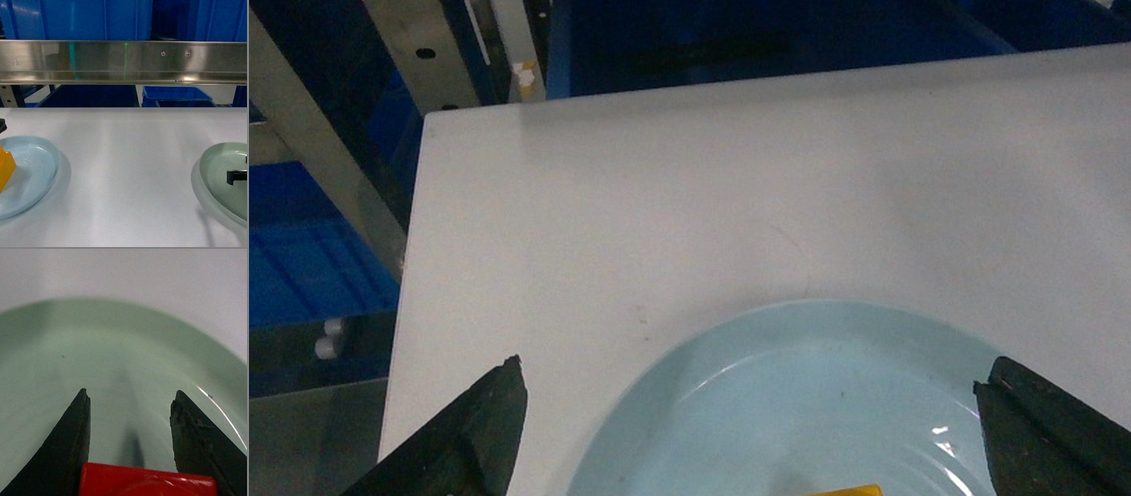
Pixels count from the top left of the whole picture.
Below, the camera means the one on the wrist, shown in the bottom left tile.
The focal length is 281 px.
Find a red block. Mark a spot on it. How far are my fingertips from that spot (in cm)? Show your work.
Where the fingertips would meet: at (130, 397), depth ≈ 10.1 cm
Red block: at (146, 485), depth ≈ 6.4 cm
Ahead = object depth - fingertip depth = 6.4 - 10.1 = -3.7 cm
Right of the fingertips ≈ 0.1 cm
Down from the fingertips ≈ 1.2 cm
Distance = √(ahead² + right² + down²) = √((-3.7)² + 0.1² + 1.2²) = 3.9 cm
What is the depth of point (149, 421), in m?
0.122
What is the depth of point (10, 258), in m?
0.180
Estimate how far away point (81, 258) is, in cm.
18.3
